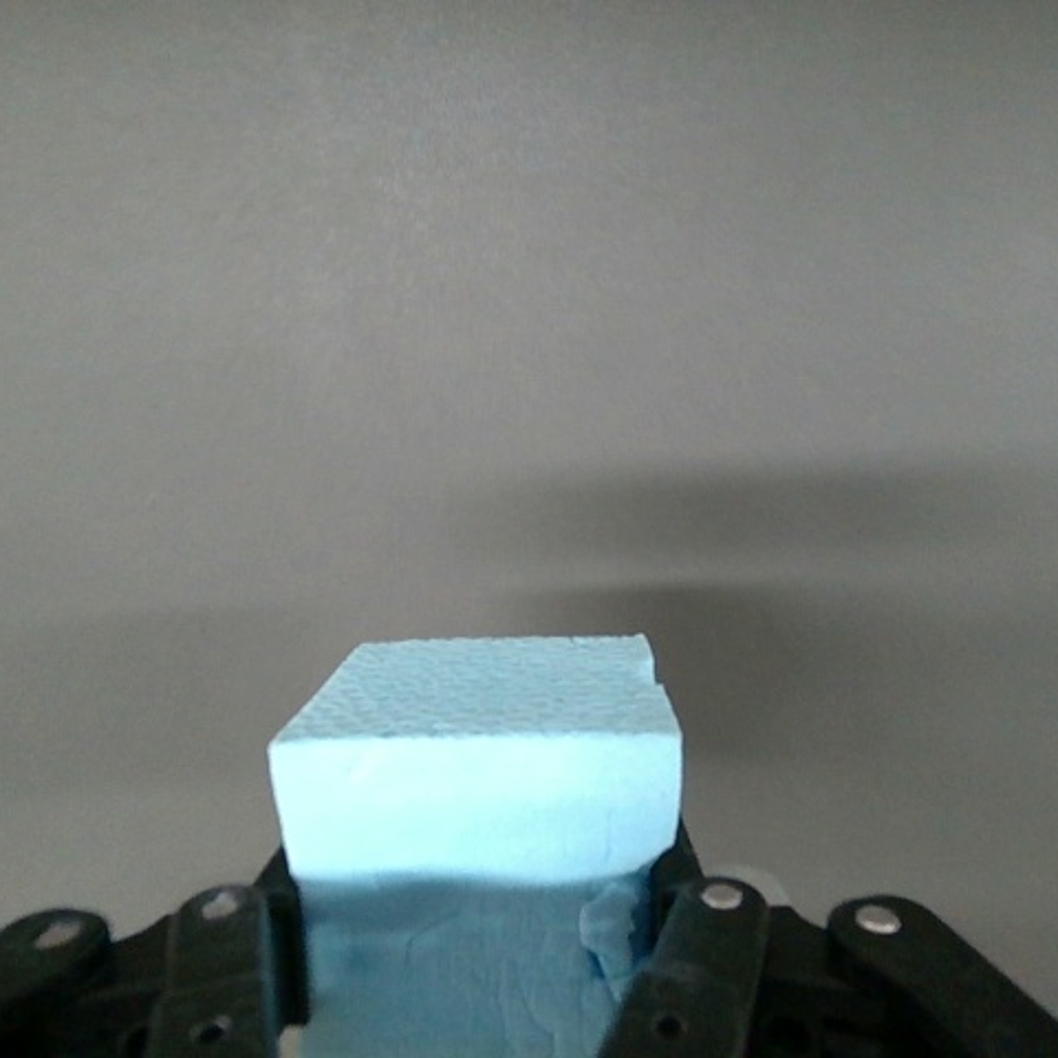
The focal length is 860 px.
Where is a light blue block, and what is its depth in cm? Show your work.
Location: (479, 792)
Edge pixels: (287, 847), (666, 847)
Size in pixels = 666 - 287 = 379 px
Real size ≈ 5.3 cm
Depth = focal length * real size / size in pixels = 860 * 5.3 / 379 = 12.0 cm
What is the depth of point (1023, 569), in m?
0.318
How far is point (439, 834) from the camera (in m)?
0.116
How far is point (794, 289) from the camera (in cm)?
29.8
